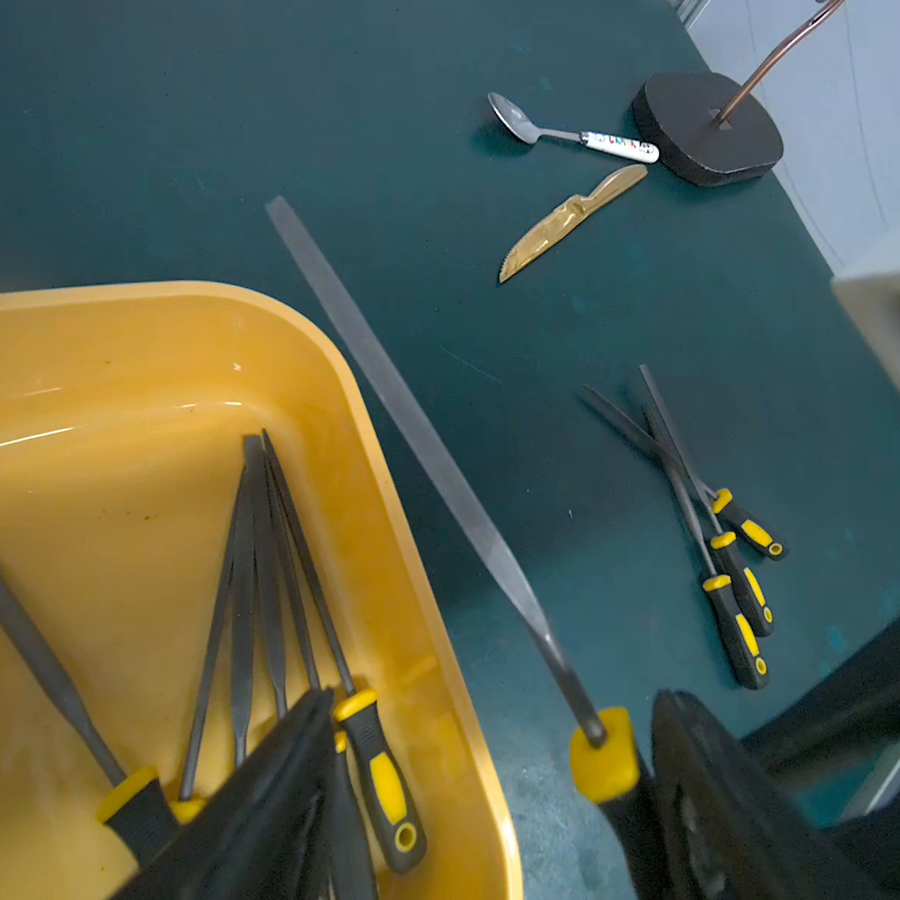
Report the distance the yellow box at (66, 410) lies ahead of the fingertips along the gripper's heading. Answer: Roughly 11.5 cm ahead of the tips.
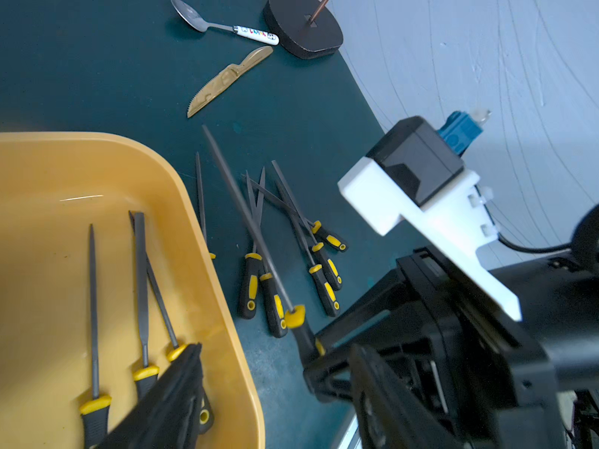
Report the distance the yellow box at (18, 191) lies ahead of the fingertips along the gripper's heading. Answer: Roughly 9.8 cm ahead of the tips.
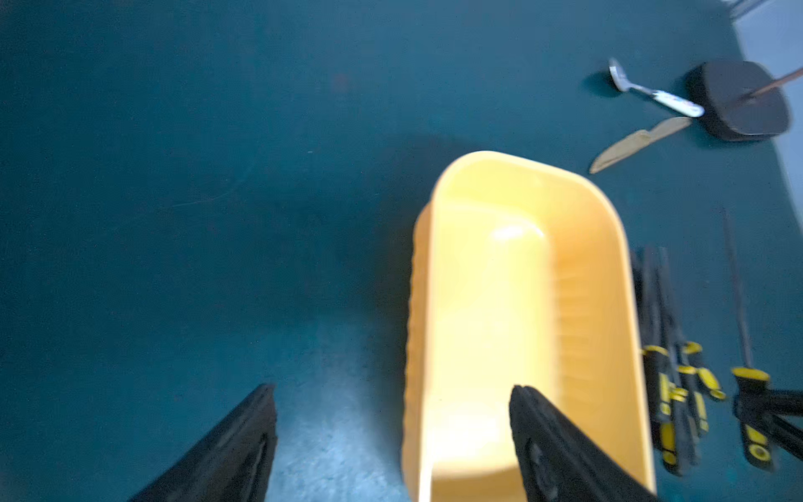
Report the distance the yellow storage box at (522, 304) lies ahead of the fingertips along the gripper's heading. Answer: Roughly 13.7 cm ahead of the tips.
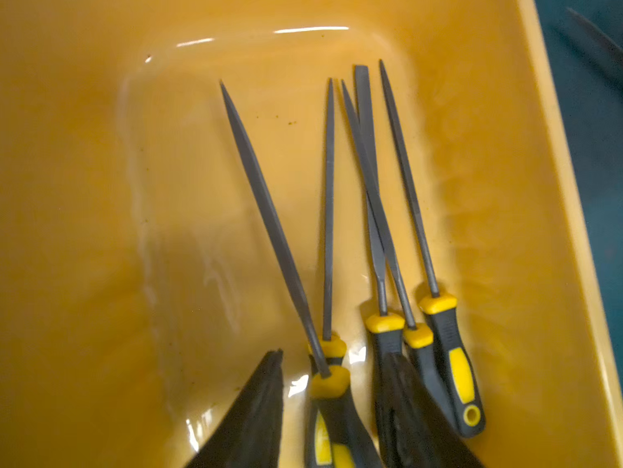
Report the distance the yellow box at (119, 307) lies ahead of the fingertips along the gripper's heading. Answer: Roughly 1.6 cm ahead of the tips.
